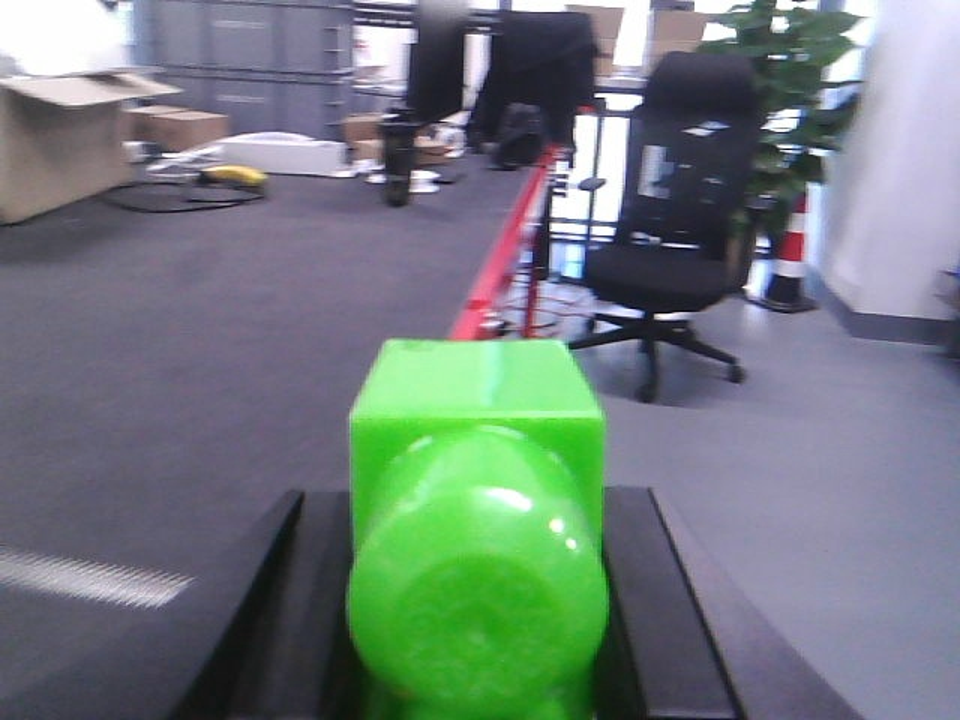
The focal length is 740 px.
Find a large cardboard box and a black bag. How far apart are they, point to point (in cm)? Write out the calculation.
Large cardboard box: pixel (62, 146), depth: about 145.4 cm
Black bag: pixel (518, 131), depth: about 209.2 cm
Gap across the image: about 95.9 cm
Depth gap = 209.2 - 145.4 = 63.8 cm
Total distance = sqrt(gap across the image^2 + depth gap^2) = sqrt(95.9^2 + 63.8^2) = 115.2 cm
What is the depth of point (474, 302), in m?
1.099
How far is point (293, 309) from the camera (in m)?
1.030
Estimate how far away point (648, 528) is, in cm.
10.1
